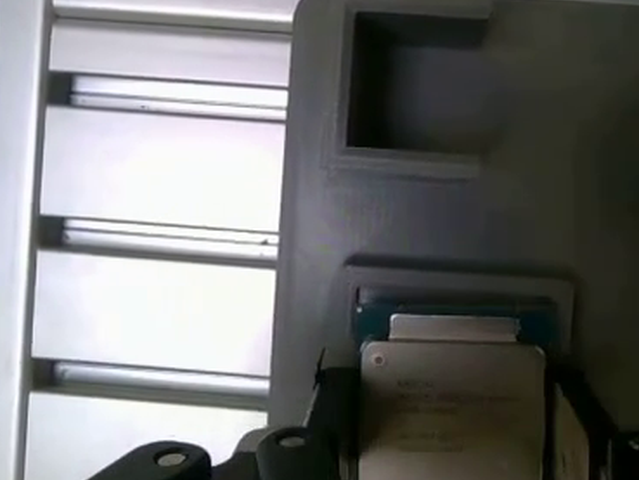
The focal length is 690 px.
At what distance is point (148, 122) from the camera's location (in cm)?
19.0

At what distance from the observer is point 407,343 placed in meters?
0.158

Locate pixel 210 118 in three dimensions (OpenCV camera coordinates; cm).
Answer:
(-2.9, -3.3, 18.7)

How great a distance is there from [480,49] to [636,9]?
0.136ft

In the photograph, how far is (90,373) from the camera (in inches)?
7.98

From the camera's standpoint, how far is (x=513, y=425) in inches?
6.10

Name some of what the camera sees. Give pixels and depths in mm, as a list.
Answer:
- cpu (454, 427): 157 mm

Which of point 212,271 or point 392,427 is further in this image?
point 212,271

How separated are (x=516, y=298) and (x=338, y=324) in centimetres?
4.6

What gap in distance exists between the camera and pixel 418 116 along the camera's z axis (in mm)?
174

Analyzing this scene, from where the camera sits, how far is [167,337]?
7.73 inches

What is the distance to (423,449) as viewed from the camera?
0.519 feet

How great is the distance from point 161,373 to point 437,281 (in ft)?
0.269

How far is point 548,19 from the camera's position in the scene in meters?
0.167

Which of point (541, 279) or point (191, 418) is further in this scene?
point (191, 418)

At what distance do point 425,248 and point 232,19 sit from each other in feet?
0.263

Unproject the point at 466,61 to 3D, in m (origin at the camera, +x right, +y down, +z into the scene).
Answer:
(0.038, -0.046, 0.171)
